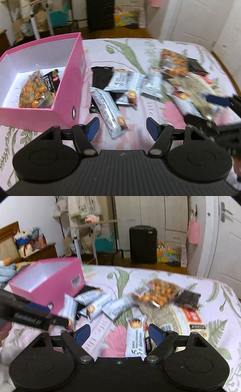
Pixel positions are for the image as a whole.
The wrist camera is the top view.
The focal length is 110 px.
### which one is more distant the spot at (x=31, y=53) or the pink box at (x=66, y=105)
The spot at (x=31, y=53).

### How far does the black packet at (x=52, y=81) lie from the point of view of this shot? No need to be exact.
255 mm.

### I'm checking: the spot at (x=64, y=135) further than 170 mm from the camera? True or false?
False.

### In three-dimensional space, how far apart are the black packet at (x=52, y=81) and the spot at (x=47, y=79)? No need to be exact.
21 mm.

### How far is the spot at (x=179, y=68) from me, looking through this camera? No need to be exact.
271 mm.

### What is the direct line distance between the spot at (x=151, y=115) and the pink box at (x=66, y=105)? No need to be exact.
172 mm.

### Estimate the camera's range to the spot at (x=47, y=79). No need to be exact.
258 mm.

